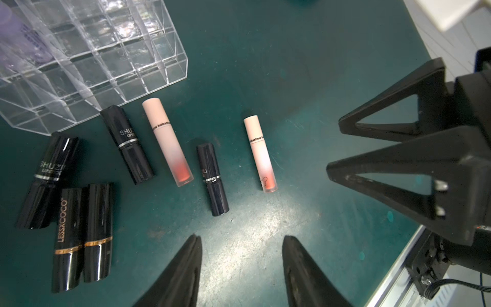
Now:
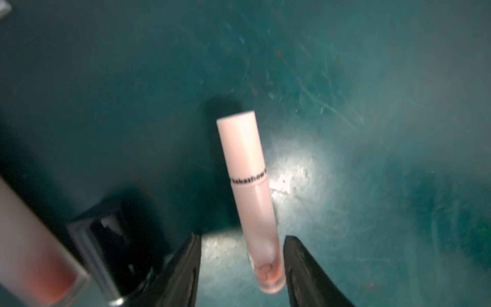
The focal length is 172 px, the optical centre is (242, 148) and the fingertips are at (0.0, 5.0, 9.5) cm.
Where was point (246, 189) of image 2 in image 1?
[255, 143]
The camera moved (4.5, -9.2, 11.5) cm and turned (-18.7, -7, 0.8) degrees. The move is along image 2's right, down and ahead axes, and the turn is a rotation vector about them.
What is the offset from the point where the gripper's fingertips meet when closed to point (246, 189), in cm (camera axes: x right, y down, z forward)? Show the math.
In image 1: (255, 143)
Lens distortion: small
Corrected for the turn = (255, 143) rotated by (18.7, 7, -0.8) degrees = (278, 83)
Shift in y = 83 - 189 = -106 px
Pixels from centre = 83 - 148 = -65 px
Depth = (focal length × move down - pixels from centre × move ahead) / shift = (172 × (-9.2) - (-65) × 11.5) / (-106) = (-1582.4 - (-747.5)) / (-106) = -834.9 / (-106) = 7.9 cm
Right of the camera ≈ 0.2 cm
Down from the camera ≈ 1.7 cm
From the fingertips = (right, down, depth) - fingertips = (0.2, 1.7, 7.9) - (0.0, 5.0, 9.5) = (0.2, -3.3, -1.6) cm
Would the fingertips close on that exact spot? no
